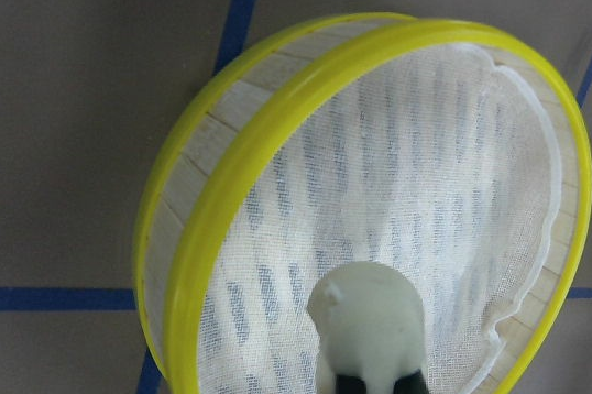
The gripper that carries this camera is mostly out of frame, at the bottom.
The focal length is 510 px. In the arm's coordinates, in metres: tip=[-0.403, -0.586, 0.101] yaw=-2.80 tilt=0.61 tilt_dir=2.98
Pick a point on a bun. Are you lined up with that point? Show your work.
Bun: pixel (372, 318)
Spot straight below the gripper: (279, 279)
Offset right in the picture ≈ -0.003 m
Offset up in the picture ≈ 0.024 m (measured parallel to the ground, though from here the point appears below the landing spot)
Picture right, in the arm's axes = (cos(yaw), sin(yaw)) = (cos(-2.80), sin(-2.80)) = (-0.942, -0.335)
Picture up, in the arm's axes = (-sin(yaw), cos(yaw)) = (0.335, -0.942)
Move = offset right × picture right + offset up × picture up = -0.003 × (-0.942, -0.335) + 0.024 × (0.335, -0.942) = (0.011, -0.022) m
Goal = tip + move = (-0.403, -0.586) + (0.011, -0.022) = (-0.392, -0.608) m
Distance to move = √(0.011² + (-0.022)²) = 0.025 m
Lined up (within 0.02 m)? 0.025 ≥ 0.02, so no
